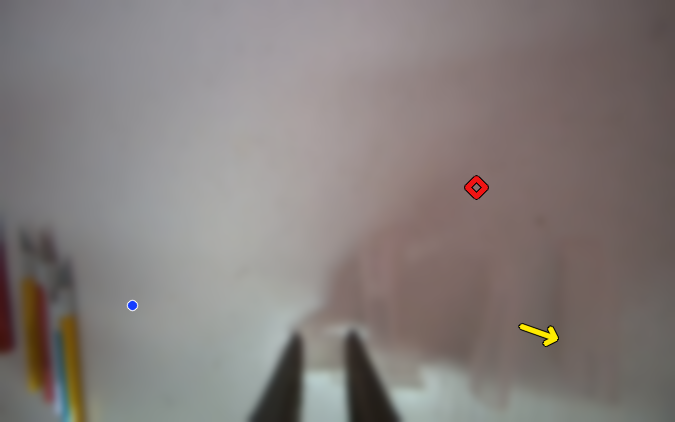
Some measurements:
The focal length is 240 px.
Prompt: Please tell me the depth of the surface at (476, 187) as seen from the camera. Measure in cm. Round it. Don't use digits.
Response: nine centimetres

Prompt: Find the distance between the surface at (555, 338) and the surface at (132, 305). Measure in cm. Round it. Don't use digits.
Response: twenty-three centimetres

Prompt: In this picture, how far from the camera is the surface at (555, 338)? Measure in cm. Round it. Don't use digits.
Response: nine centimetres

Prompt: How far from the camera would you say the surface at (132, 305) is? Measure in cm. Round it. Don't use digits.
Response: sixteen centimetres

